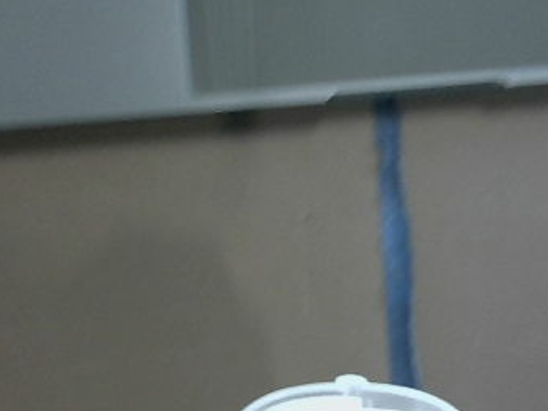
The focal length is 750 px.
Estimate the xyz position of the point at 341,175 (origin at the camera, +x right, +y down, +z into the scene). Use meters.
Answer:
(0.021, -0.009, 0.228)

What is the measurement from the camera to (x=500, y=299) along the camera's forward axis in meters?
0.231

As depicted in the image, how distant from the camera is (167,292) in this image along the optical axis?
0.221 m

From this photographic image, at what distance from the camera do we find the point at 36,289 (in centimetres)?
21.7

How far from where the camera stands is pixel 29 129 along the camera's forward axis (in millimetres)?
219

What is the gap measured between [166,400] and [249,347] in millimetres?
29

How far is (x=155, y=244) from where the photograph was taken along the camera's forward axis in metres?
0.221

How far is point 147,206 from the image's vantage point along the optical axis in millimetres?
222

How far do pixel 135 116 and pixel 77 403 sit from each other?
85mm

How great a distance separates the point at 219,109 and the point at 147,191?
0.106 ft

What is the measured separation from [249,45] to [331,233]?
6.1cm

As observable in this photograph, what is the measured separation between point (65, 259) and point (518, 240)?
138mm

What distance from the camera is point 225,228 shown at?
8.81 inches

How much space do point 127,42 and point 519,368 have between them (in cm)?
15.5

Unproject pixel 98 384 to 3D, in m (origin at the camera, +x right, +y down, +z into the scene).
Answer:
(-0.051, 0.052, 0.218)

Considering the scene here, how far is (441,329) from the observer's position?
0.750 ft

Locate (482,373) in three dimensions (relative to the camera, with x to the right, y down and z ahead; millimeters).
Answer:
(65, 52, 229)

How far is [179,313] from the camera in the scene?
22.1 centimetres
